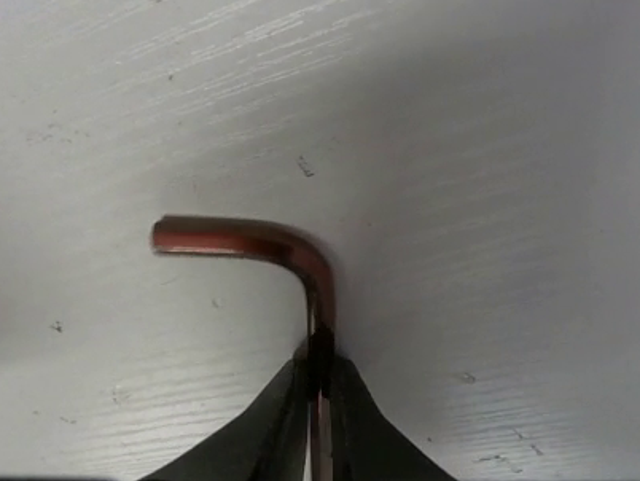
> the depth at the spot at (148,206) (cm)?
It's roughly 12 cm from the lens.
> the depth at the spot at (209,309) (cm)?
It's roughly 14 cm from the lens.
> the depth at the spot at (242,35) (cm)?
It's roughly 10 cm from the lens.
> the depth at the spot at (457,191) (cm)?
It's roughly 11 cm from the lens.
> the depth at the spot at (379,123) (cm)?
It's roughly 10 cm from the lens.
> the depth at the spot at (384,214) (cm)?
It's roughly 12 cm from the lens.
